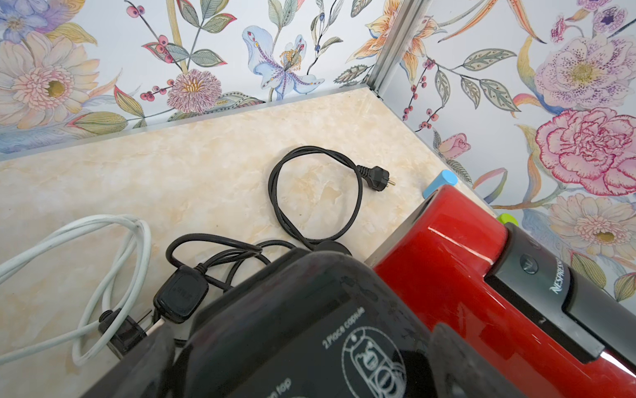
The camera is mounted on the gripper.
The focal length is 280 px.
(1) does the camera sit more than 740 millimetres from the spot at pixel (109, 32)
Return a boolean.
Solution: false
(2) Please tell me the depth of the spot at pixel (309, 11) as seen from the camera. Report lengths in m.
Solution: 0.471 metres
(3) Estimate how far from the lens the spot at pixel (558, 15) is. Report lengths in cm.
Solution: 45.2 centimetres
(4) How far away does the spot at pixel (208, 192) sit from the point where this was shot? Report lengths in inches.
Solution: 15.1 inches
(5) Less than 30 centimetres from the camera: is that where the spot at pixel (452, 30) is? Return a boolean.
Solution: false
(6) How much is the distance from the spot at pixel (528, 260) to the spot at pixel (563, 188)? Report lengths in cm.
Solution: 44.2 centimetres
